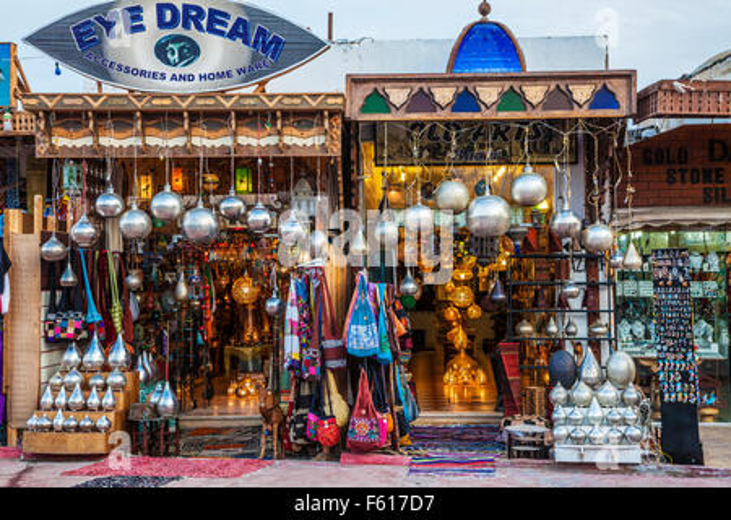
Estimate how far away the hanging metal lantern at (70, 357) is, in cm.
749.2
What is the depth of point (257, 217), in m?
6.95
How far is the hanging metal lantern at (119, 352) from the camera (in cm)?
751.2
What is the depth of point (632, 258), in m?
7.71
